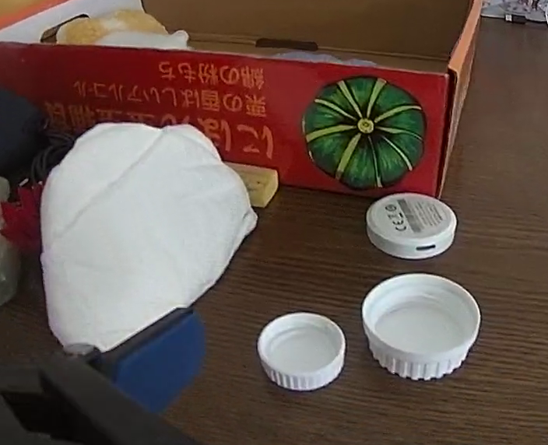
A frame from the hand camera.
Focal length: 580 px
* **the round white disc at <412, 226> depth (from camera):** 0.252 meters
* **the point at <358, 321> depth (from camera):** 0.219 meters
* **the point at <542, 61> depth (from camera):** 0.462 meters
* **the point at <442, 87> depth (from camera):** 0.240 meters
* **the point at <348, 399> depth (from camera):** 0.189 meters
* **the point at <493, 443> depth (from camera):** 0.167 meters
